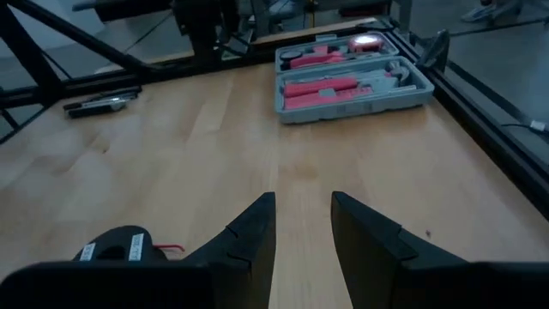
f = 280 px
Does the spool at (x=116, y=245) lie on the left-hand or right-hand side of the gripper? Left.
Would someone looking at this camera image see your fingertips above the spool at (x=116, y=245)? Yes.
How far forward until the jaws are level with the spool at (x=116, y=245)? 3.5 inches.
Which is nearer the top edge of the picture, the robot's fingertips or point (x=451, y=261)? The robot's fingertips.
